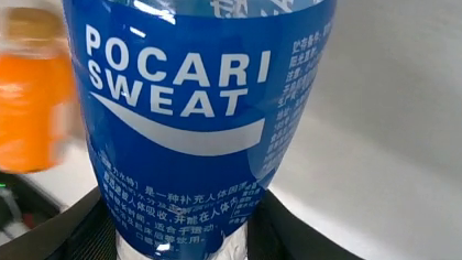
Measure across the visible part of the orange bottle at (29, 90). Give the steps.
Real size ≈ 12.4 cm
Opposite edges: (28, 172), (31, 8)
Size in the image = √((31 - 28)² + (172 - 8)²) = 164 px
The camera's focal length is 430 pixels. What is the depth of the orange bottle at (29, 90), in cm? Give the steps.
Distance from the camera = focal length × real size / size in the image = 430 × 12.4 / 164 = 32.5 cm
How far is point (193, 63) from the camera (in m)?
0.072
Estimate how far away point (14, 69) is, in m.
0.306
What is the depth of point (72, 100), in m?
0.365
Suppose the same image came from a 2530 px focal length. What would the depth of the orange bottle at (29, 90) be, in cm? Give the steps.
Distance from the camera = focal length × real size / size in the image = 2530 × 12.4 / 164 = 191.3 cm
